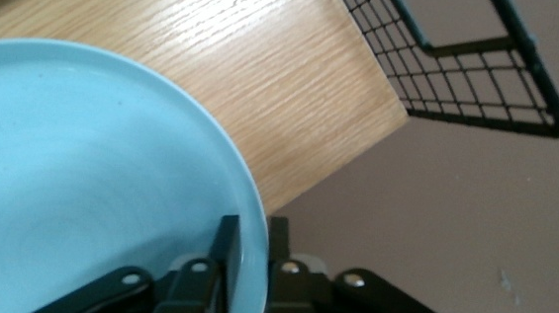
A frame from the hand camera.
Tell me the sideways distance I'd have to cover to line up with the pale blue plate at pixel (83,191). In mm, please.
74 millimeters left to line up with the pale blue plate at pixel (83,191).
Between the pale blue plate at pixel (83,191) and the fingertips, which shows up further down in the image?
In the image, the fingertips appear further down.
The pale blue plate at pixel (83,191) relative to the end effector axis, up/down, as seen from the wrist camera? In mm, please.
Go 22 millimeters up.
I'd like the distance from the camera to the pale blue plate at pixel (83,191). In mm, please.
163 millimeters.
